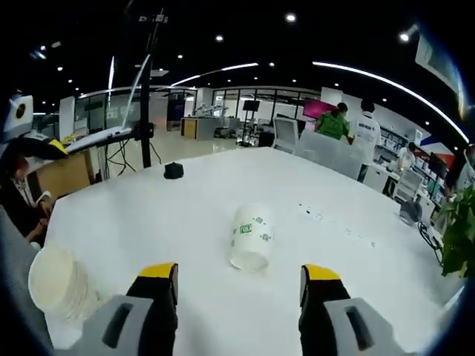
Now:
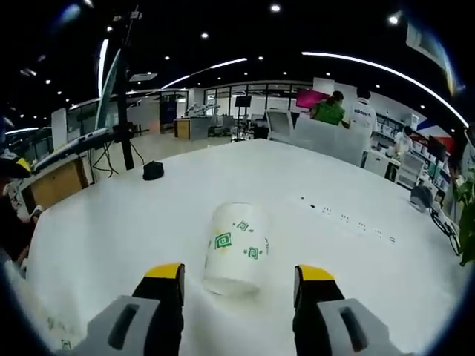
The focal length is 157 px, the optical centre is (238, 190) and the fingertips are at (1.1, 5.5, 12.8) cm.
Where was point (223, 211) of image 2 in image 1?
[245, 209]
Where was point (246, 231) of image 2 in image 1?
[261, 224]
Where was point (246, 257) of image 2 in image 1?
[261, 239]
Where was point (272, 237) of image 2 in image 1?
[275, 234]
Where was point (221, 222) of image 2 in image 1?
[244, 217]
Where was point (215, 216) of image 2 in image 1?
[238, 212]
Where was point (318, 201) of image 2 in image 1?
[314, 208]
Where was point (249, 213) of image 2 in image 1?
[263, 211]
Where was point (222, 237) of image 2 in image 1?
[245, 226]
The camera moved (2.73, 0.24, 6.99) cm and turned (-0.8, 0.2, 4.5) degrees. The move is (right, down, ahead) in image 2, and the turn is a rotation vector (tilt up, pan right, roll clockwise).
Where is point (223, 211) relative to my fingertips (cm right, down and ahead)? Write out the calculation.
Same point in image 1: (245, 209)
Lens distortion: small
With the camera's turn undone = (245, 209) rotated by (0.8, -0.2, -4.5) degrees = (246, 206)
Shift in x = 246 - 223 = 23 px
Pixels from centre = 246 - 238 = 8 px
Depth = (focal length · move right - pixels from centre · move ahead) / shift = (157 · 2.73 - 8 · 6.99) / 23 = (428.61 - 55.92) / 23 = 372.69 / 23 = 16.2 cm
Right of the camera = (x - centre x) · depth / focal length = (223 - 238) · 16.2 / 157 = -1.5 cm
Down from the camera = (y - centre y) · depth / focal length = (211 - 190) · 16.2 / 157 = 2.2 cm
From the fingertips = (right, down, depth) - fingertips = (-1.5, 2.2, 16.2) - (1.1, 5.5, 12.8) = (-2.6, -3.3, 3.4) cm
Between the fingers? no
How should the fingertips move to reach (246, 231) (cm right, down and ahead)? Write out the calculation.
Same point in image 1: (261, 224)
Lens distortion: small
With the camera's turn undone = (261, 224) rotated by (0.8, -0.2, -4.5) degrees = (263, 220)
Shift in x = 263 - 246 = 17 px
Pixels from centre = 263 - 238 = 25 px
Depth = (focal length · move right - pixels from centre · move ahead) / shift = (157 · 2.73 - 25 · 6.99) / 17 = (428.61 - 174.75) / 17 = 253.86 / 17 = 14.9 cm
Right of the camera = (x - centre x) · depth / focal length = (246 - 238) · 14.9 / 157 = 0.8 cm
Down from the camera = (y - centre y) · depth / focal length = (231 - 190) · 14.9 / 157 = 3.9 cm
From the fingertips = (right, down, depth) - fingertips = (0.8, 3.9, 14.9) - (1.1, 5.5, 12.8) = (-0.3, -1.6, 2.1) cm
Between the fingers? no
